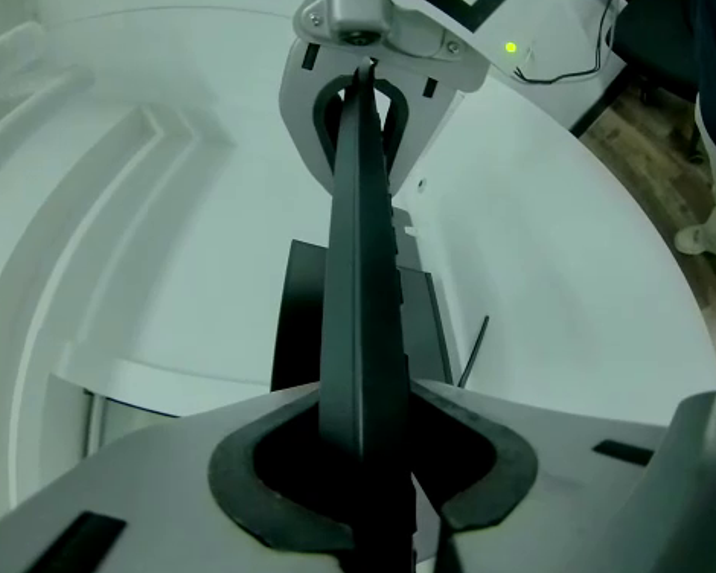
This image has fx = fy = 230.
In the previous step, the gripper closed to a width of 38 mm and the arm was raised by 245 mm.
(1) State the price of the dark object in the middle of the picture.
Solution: I can't tell its price from the photo.
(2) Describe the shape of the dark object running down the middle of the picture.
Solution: It is long, straight and narrow.
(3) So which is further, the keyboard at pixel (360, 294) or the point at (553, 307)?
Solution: the point at (553, 307)
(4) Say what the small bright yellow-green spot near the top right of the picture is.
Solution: It is a small glowing light.
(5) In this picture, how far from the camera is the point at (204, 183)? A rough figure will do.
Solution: ~73 cm
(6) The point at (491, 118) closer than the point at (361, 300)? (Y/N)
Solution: N
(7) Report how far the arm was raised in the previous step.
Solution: The arm was raised by 245 mm.
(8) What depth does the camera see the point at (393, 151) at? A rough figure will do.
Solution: ~14 cm
